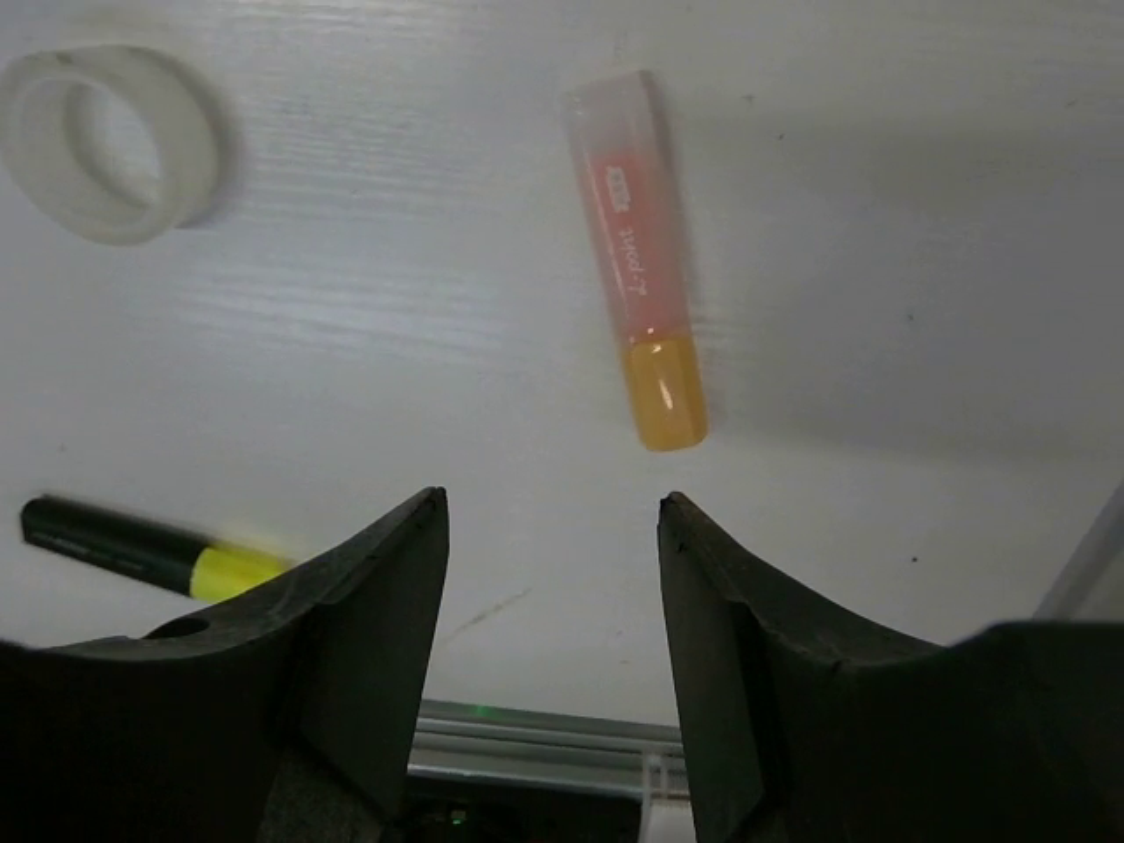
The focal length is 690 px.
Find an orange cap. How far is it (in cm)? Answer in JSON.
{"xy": [661, 369], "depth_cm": 21.5}
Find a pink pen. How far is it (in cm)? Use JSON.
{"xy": [610, 115], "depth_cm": 18.9}
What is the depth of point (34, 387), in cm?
25.3
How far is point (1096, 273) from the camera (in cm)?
20.5
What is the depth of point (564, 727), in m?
0.35
